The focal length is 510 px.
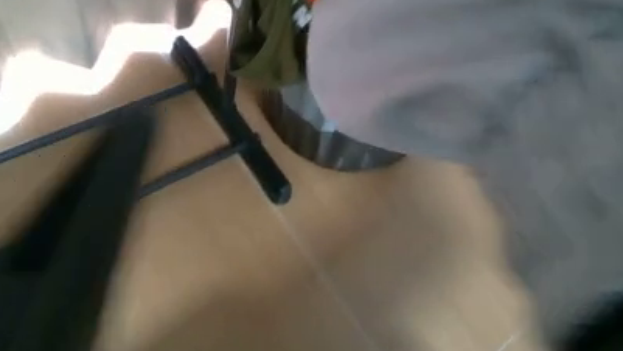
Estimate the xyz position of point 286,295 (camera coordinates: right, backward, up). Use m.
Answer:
(-0.040, -0.799, -0.183)

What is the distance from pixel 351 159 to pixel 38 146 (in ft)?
1.716

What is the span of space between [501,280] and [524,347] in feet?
0.354

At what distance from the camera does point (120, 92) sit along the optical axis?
90.3cm

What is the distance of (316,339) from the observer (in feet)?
2.554

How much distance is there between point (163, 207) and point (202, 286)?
0.146m

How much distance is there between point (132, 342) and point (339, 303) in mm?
310

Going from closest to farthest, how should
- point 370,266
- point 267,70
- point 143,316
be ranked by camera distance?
point 267,70 → point 143,316 → point 370,266

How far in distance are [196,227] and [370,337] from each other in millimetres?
319

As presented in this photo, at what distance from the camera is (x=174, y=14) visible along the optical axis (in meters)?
0.932

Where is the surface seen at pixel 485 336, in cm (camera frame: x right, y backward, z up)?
(27.6, -84.5, -25.4)

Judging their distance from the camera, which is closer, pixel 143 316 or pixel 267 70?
pixel 267 70

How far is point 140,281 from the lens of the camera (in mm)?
757

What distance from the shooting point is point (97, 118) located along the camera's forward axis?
86.0 centimetres

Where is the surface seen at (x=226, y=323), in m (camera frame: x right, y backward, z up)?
(-0.126, -0.758, -0.216)

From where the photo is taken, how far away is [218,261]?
31.43 inches

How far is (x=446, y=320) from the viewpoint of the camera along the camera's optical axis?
845mm

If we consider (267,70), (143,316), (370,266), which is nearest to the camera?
(267,70)

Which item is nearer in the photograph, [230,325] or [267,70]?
[267,70]

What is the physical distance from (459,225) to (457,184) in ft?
0.283

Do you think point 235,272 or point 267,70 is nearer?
point 267,70

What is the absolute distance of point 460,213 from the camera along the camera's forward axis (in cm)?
94.4

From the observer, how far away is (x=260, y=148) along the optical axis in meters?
0.891
